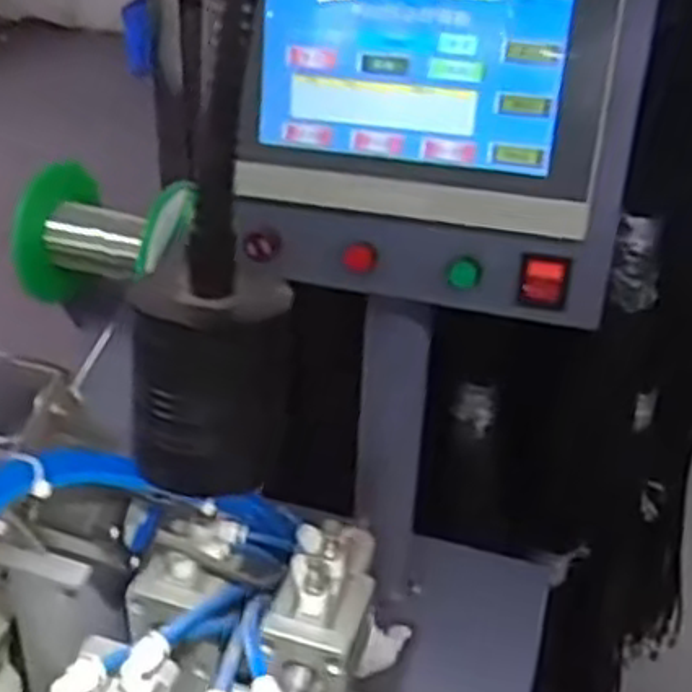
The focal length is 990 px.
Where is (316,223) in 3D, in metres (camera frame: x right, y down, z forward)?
(-0.017, -0.067, 0.543)

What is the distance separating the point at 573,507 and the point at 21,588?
596mm

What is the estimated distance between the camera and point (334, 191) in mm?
530

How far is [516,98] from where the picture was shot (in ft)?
1.578

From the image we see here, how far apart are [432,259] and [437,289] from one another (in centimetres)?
1.7

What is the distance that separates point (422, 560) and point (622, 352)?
27.2cm

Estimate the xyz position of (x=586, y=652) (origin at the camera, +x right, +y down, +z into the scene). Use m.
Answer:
(0.238, 0.305, 1.015)

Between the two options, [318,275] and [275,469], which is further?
[275,469]

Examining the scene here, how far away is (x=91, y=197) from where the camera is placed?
0.480m

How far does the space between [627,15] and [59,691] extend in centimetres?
39.6

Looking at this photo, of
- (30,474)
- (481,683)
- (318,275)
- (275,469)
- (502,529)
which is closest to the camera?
(30,474)

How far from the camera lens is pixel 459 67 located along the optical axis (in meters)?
0.488

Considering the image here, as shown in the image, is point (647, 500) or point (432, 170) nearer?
point (432, 170)

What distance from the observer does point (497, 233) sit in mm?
514

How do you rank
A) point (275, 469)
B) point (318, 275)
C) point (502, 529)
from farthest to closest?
point (502, 529) → point (275, 469) → point (318, 275)

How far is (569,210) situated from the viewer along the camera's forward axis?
1.621 ft

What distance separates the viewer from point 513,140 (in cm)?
49.1

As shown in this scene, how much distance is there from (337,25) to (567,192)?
5.53 inches

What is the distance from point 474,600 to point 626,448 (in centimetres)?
26.9

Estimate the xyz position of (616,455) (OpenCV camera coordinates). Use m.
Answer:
(0.243, 0.098, 0.921)

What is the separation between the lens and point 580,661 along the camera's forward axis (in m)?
1.021

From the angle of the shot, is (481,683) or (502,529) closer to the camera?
(481,683)

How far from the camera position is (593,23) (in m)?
0.464
